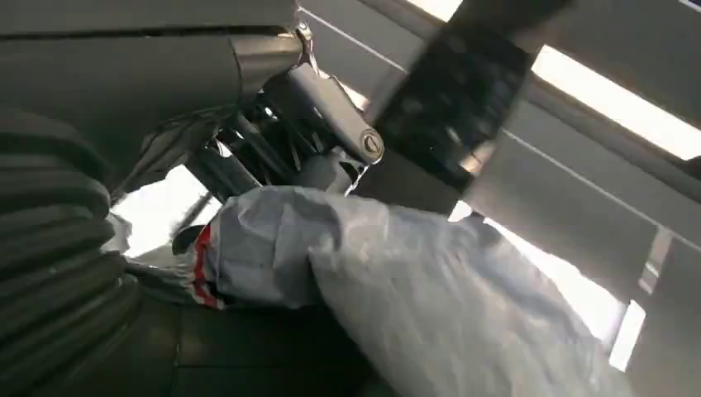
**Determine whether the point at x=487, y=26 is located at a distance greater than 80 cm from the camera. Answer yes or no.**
no

